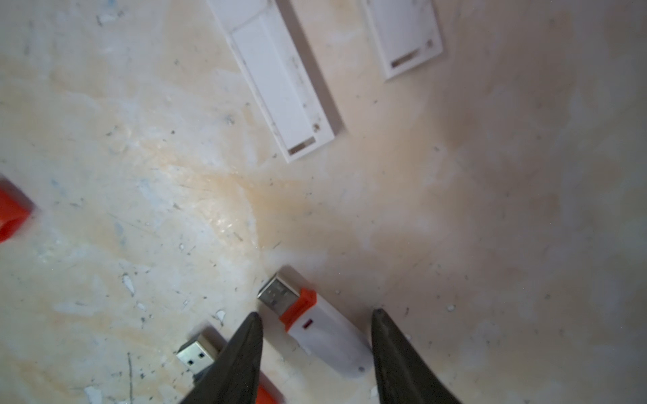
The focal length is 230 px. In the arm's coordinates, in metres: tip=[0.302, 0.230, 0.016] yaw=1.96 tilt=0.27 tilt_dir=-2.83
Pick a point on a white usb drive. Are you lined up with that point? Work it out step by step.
White usb drive: at (324, 330)
Going straight down, the gripper lands at: (317, 323)
Gap right in the picture ≈ 0.004 m
Gap up in the picture ≈ -0.002 m
Picture right, in the arm's axes = (cos(yaw), sin(yaw)) = (cos(1.96), sin(1.96)) = (-0.379, 0.925)
Picture up, in the arm's axes = (-sin(yaw), cos(yaw)) = (-0.925, -0.379)
Move = gap right × picture right + gap up × picture up = 0.004 × (-0.379, 0.925) + (-0.002) × (-0.925, -0.379) = (0.000, 0.004) m
Target = tip + move = (0.302, 0.230) + (0.000, 0.004) = (0.302, 0.234) m
Length of the move = √(0.000² + 0.004²) = 0.004 m
Lined up (within 0.02 m)? 0.004 < 0.02, so yes
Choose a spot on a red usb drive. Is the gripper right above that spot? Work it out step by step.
Red usb drive: at (196, 353)
Going straight down, the gripper lands at: (317, 323)
Gap right in the picture ≈ -0.051 m
Gap up in the picture ≈ -0.013 m
Picture right, in the arm's axes = (cos(yaw), sin(yaw)) = (cos(1.96), sin(1.96)) = (-0.379, 0.925)
Picture up, in the arm's axes = (-sin(yaw), cos(yaw)) = (-0.925, -0.379)
Move = gap right × picture right + gap up × picture up = -0.051 × (-0.379, 0.925) + (-0.013) × (-0.925, -0.379) = (0.031, -0.042) m
Target = tip + move = (0.302, 0.230) + (0.031, -0.042) = (0.333, 0.188) m
Length of the move = √(0.031² + (-0.042)²) = 0.052 m
Lined up (within 0.02 m)? 0.052 ≥ 0.02, so no
